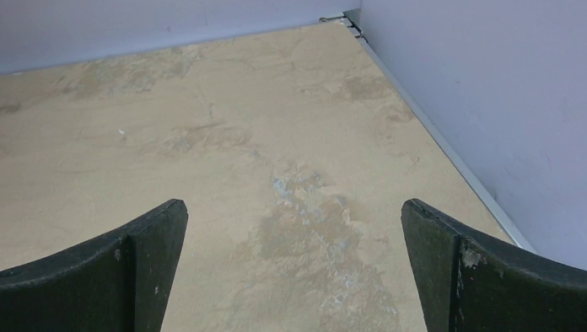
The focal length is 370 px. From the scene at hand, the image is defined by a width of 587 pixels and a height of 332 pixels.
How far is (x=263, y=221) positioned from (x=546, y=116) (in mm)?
238

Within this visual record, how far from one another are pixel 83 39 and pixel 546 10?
491 mm

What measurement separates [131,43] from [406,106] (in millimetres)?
358

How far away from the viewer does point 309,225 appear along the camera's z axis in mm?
283

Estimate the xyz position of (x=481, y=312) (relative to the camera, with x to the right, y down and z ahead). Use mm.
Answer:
(45, 35, 86)

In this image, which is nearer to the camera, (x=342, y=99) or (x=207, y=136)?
(x=207, y=136)

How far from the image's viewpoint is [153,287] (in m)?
0.117

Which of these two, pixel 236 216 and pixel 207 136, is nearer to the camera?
pixel 236 216

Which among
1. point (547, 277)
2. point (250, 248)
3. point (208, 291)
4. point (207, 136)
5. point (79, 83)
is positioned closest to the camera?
point (547, 277)

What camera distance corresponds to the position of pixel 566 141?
27.2 cm

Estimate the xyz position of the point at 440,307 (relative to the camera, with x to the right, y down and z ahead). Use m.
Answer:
(0.045, 0.044, 0.110)

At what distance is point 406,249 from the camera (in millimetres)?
268

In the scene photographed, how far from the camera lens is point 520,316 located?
0.071 meters

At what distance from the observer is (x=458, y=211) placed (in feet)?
0.952

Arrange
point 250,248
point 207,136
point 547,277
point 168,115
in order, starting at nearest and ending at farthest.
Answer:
point 547,277 < point 250,248 < point 207,136 < point 168,115

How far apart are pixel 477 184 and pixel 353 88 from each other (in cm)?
16.1

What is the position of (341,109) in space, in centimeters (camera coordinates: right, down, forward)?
(5.0, -5.8, 37.5)

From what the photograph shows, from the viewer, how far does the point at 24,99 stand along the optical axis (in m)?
0.393

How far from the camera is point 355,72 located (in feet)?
1.372

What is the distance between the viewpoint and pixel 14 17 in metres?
0.416

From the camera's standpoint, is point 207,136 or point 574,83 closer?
point 574,83

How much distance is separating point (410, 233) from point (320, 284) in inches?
5.05

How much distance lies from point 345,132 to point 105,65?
11.79 inches
